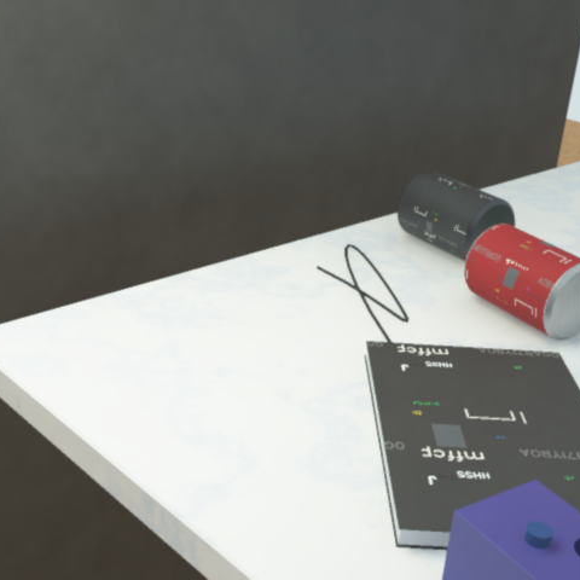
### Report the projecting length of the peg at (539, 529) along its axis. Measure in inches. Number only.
0.3

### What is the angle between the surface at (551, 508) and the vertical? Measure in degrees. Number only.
90

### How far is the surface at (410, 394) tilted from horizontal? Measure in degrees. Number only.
0

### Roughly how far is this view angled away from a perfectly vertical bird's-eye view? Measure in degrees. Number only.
65

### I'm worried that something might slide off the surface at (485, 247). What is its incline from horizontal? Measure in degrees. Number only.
51

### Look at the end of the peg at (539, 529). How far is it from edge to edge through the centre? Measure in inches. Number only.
0.5

